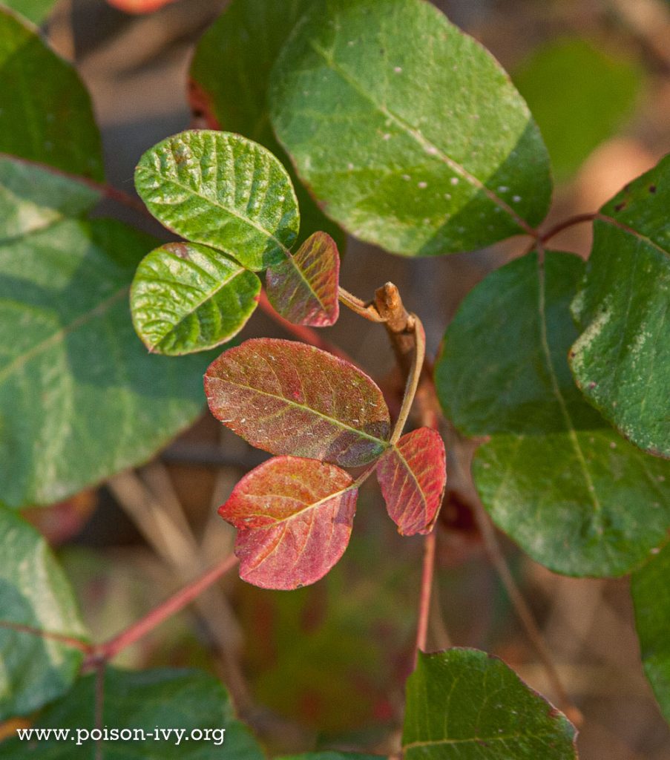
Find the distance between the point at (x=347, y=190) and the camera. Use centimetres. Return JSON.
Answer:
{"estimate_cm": 20.8}
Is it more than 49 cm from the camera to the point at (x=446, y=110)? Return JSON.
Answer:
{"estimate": false}
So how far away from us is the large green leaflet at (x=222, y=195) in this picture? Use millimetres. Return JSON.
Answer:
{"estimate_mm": 175}
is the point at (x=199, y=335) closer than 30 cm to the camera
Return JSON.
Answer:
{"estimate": true}
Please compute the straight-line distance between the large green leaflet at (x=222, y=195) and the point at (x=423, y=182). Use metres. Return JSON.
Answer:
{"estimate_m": 0.048}
